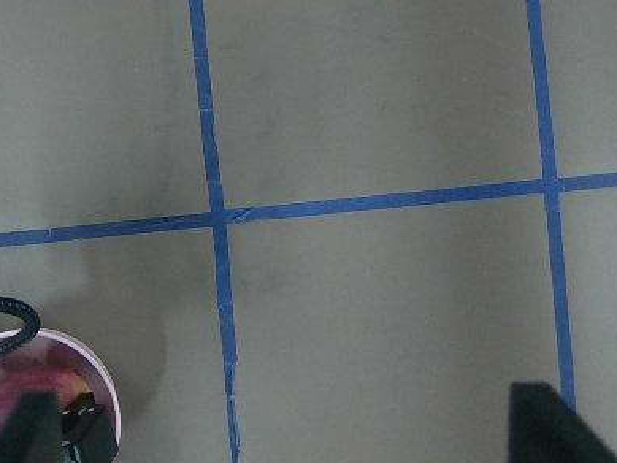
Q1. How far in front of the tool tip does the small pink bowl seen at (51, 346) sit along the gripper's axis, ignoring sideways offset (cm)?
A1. 31.7 centimeters.

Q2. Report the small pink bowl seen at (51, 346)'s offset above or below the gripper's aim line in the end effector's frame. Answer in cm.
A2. 11.4 centimeters down.

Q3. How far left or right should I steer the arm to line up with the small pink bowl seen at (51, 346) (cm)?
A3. 13.0 centimeters left.

